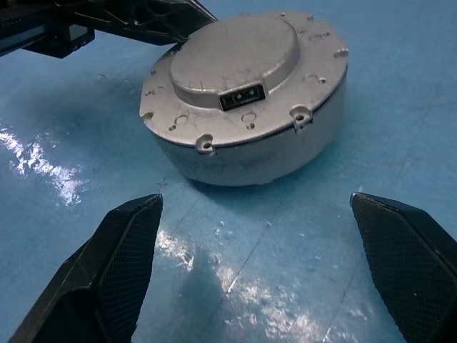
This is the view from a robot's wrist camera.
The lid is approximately 8.8 cm in width.
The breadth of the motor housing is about 8.6 cm.
